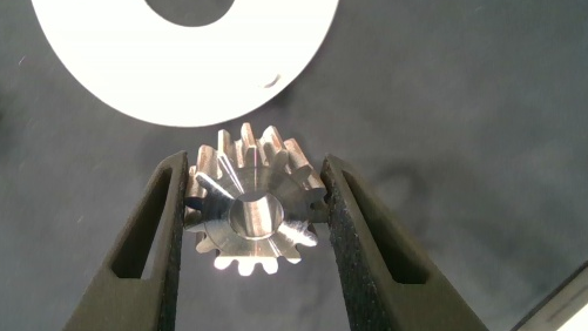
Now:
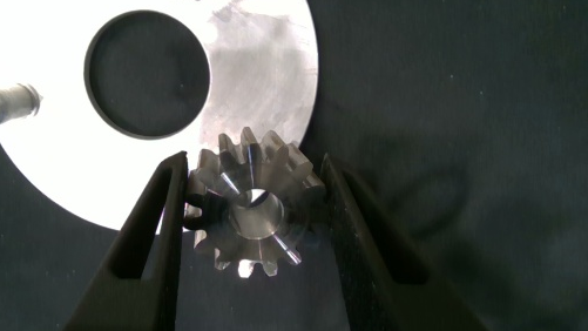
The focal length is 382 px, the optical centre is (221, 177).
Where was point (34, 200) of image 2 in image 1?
[69, 88]
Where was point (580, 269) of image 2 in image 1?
[561, 187]
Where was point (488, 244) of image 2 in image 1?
[482, 158]
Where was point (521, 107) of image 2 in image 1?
[516, 26]
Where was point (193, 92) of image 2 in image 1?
out of view
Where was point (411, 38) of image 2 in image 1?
out of view
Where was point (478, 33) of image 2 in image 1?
out of view
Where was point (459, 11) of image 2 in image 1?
out of view
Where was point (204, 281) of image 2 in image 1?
hidden
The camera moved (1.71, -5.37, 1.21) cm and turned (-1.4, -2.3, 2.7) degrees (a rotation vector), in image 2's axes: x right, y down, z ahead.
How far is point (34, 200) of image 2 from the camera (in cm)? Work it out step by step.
Match in image 1: (69, 88)
Lens distortion: small
With the camera's turn undone = (69, 88) rotated by (1.4, 2.3, -2.7) degrees = (82, 86)
Disparity in y = 86 - 200 = -114 px
Pixels from centre = 86 - 177 = -91 px
Depth = (focal length × move down - pixels from centre × move ahead) / disparity = (382 × (-5.37) - (-91) × 1.21) / (-114) = (-2051.34 - (-110.11)) / (-114) = -1941.23 / (-114) = 17.0 cm
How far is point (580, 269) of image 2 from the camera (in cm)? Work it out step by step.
Match in image 1: (561, 187)
Lens distortion: small
With the camera's turn undone = (561, 187) rotated by (1.4, 2.3, -2.7) degrees = (589, 161)
Disparity in y = 161 - 269 = -108 px
Pixels from centre = 161 - 177 = -16 px
Depth = (focal length × move down - pixels from centre × move ahead) / disparity = (382 × (-5.37) - (-16) × 1.21) / (-108) = (-2051.34 - (-19.36)) / (-108) = -2031.98 / (-108) = 18.8 cm
